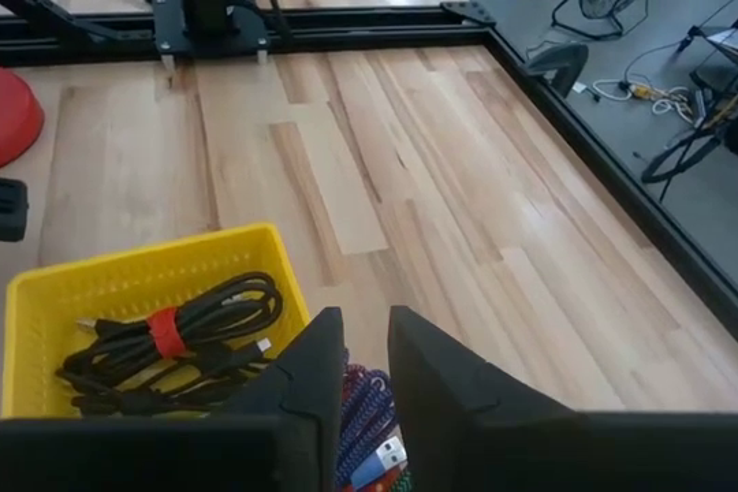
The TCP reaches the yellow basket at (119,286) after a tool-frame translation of 14.0 cm to the left, 6.2 cm down and 15.1 cm forward.
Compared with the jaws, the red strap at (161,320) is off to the left.
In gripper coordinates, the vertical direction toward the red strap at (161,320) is down.
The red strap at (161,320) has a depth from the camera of 25.5 cm.
